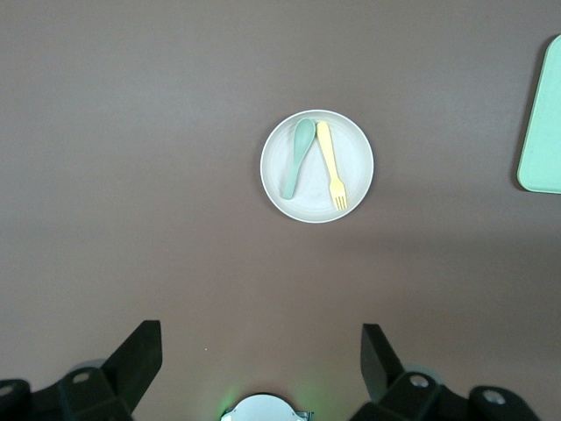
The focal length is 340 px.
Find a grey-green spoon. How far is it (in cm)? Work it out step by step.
Location: (297, 158)
Edges: (292, 197), (307, 119)
Apparent size = sqrt((307 - 292)^2 + (197 - 119)^2) = 79 px
Physical size: about 14.3 cm
Distance from the camera = focal length * physical size / apparent size = 340 * 14.3 / 79 = 61.5 cm
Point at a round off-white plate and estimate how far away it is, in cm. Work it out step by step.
Location: (311, 200)
Edges: (259, 166), (373, 166)
Apparent size = 373 - 259 = 114 px
Physical size: about 20.4 cm
Distance from the camera = focal length * physical size / apparent size = 340 * 20.4 / 114 = 60.8 cm
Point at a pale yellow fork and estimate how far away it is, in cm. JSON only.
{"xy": [332, 167], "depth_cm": 61.4}
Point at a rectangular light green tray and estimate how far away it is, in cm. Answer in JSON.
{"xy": [543, 123], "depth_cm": 59.2}
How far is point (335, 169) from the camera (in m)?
0.615
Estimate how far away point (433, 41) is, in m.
0.574
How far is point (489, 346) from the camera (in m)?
0.683
